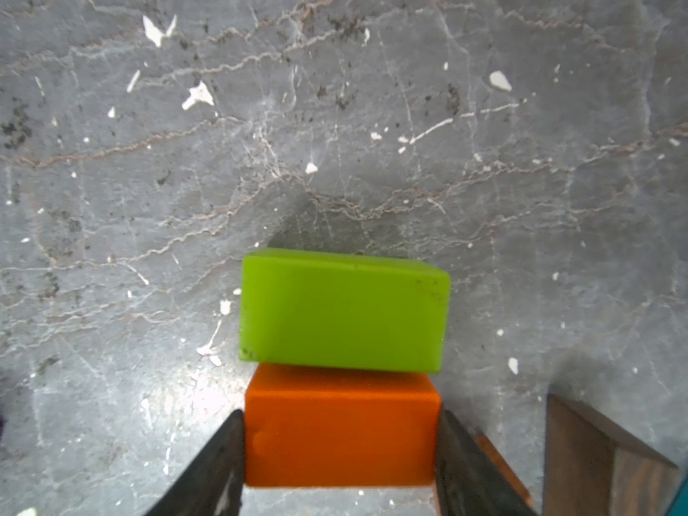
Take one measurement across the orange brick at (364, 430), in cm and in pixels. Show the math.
Real span ≈ 5.7 cm
Edges: (245, 424), (436, 434)
Apparent span = √((436 − 245)² + (434 − 424)²) = 191 px
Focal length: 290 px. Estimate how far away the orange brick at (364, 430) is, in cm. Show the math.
Distance from the camera = focal length × real span ÷ apparent span = 290 × 5.7 ÷ 191 = 8.7 cm
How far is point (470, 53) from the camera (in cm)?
10.7
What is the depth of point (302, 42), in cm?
10.4
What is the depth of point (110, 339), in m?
0.110
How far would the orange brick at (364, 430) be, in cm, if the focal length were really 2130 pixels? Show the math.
Distance from the camera = focal length × real span ÷ apparent span = 2130 × 5.7 ÷ 191 = 63.6 cm
